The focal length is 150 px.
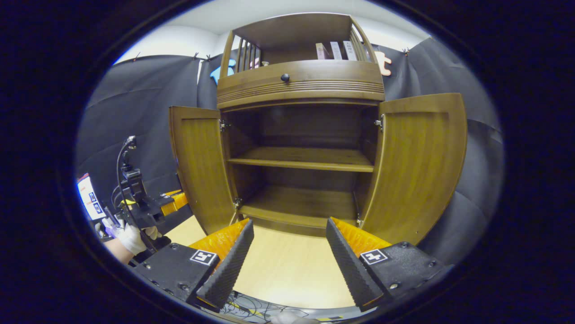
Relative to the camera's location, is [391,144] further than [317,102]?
No

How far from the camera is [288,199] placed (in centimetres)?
74.5

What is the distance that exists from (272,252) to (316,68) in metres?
0.763

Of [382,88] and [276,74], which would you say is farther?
[276,74]

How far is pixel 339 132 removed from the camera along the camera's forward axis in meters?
0.715

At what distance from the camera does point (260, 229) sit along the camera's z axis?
2.074 feet

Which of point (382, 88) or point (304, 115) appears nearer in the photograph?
point (382, 88)

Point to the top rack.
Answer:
(334, 50)

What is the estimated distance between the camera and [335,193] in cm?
77.7

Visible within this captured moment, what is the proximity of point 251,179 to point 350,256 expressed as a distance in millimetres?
726

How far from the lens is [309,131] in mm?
755

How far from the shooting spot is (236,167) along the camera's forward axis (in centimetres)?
60.7

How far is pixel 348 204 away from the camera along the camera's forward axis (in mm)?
657

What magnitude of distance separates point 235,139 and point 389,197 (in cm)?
61.1

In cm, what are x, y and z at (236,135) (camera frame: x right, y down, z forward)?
(-23.1, -15.0, 58.2)

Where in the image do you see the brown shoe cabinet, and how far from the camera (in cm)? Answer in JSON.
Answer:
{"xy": [300, 81], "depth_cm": 35.3}

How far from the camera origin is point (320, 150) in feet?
2.096

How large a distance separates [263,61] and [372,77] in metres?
0.722

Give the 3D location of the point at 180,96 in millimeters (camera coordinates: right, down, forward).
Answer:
(-717, -519, 636)
